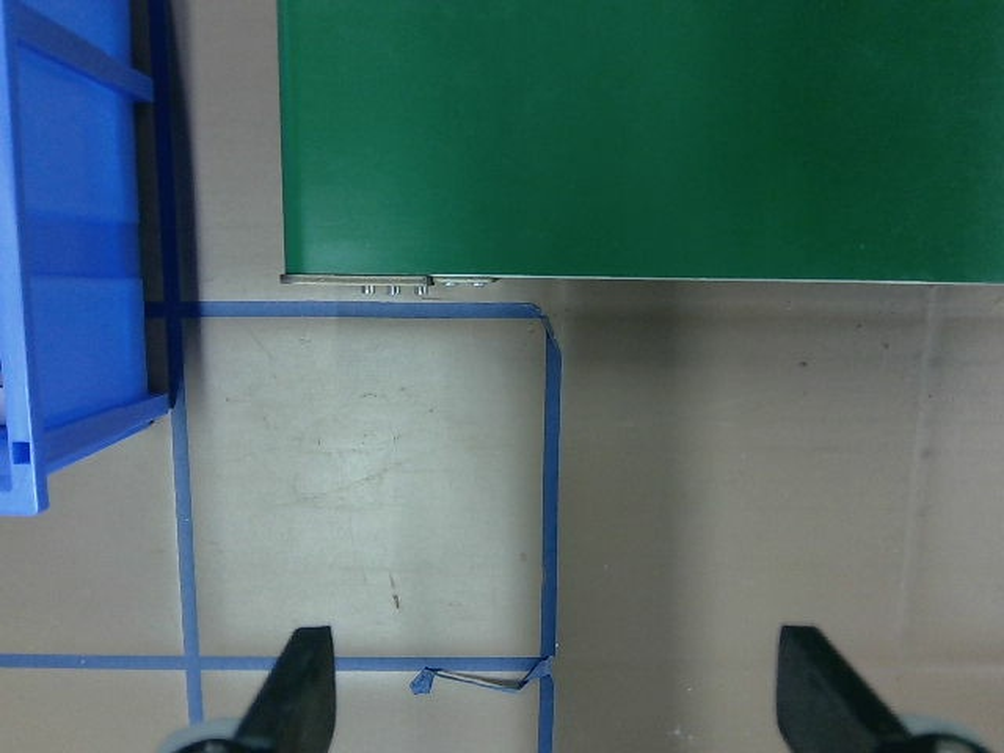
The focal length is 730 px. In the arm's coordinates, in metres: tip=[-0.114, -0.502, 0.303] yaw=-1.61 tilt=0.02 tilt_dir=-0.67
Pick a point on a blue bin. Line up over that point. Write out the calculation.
Blue bin: at (72, 236)
Where the gripper would land: (522, 423)
Gap right in the picture ≈ -0.231 m
Gap up in the picture ≈ 0.115 m
Picture right, in the arm's axes = (cos(yaw), sin(yaw)) = (cos(-1.61), sin(-1.61)) = (-0.039, -0.999)
Picture up, in the arm's axes = (-sin(yaw), cos(yaw)) = (0.999, -0.039)
Move = gap right × picture right + gap up × picture up = -0.231 × (-0.039, -0.999) + 0.115 × (0.999, -0.039) = (0.124, 0.226) m
Goal = tip + move = (-0.114, -0.502) + (0.124, 0.226) = (0.010, -0.276) m
Length of the move = √(0.124² + 0.226²) = 0.258 m
Lined up before the move (within 0.02 m)? 0.258 ≥ 0.02, so no
